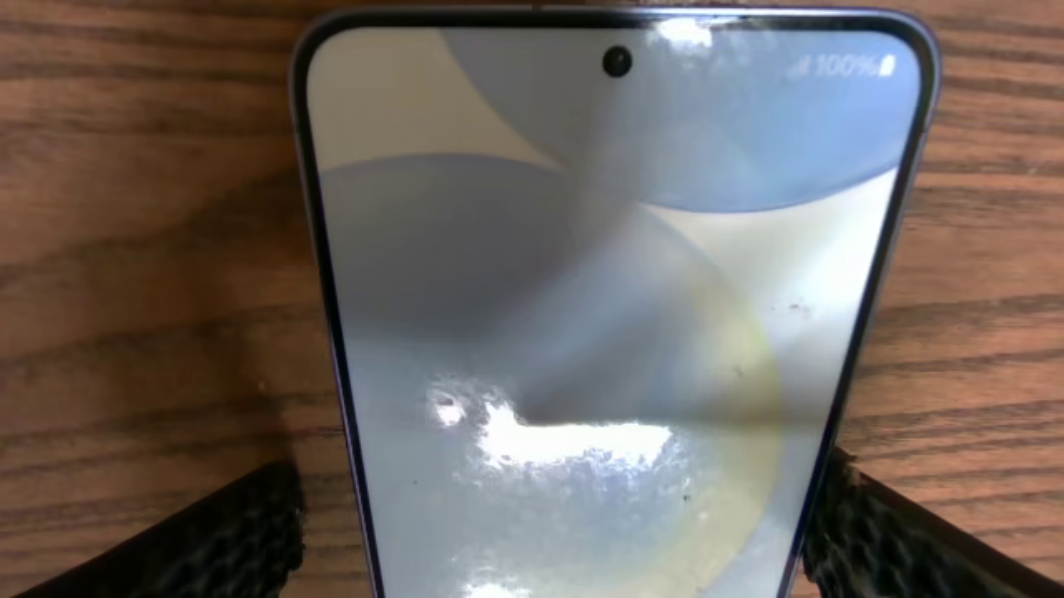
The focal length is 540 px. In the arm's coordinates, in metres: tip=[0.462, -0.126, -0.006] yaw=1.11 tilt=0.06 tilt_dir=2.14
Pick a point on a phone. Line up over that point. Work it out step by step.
Phone: at (607, 180)
Going straight down, the gripper lands at: (528, 490)
Gap right in the picture ≈ 0.009 m
Gap up in the picture ≈ 0.056 m
Picture right, in the arm's axes = (cos(yaw), sin(yaw)) = (cos(1.11), sin(1.11)) = (0.445, 0.896)
Picture up, in the arm's axes = (-sin(yaw), cos(yaw)) = (-0.896, 0.445)
Move = gap right · picture right + gap up · picture up = 0.009 · (0.445, 0.896) + 0.056 · (-0.896, 0.445) = (-0.046, 0.033) m
Goal = tip + move = (0.462, -0.126) + (-0.046, 0.033) = (0.416, -0.093) m
Length of the move = √((-0.046)² + 0.033²) = 0.057 m
Lined up to begin with (within 0.02 m)? 0.057 ≥ 0.02, so no
